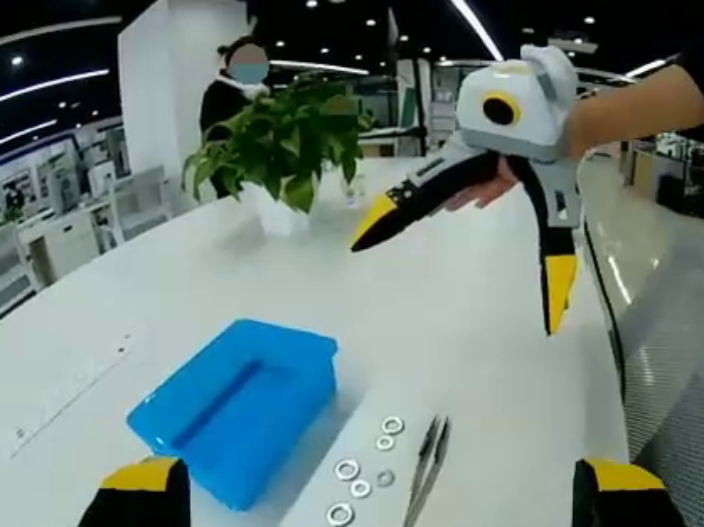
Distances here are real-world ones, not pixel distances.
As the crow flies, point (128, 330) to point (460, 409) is 47 cm.
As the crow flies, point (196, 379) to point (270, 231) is 52 cm.
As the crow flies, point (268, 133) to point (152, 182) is 217 cm.
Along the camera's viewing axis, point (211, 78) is 293 cm out.
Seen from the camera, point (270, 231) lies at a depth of 79 cm.
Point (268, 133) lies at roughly 63 cm from the camera.
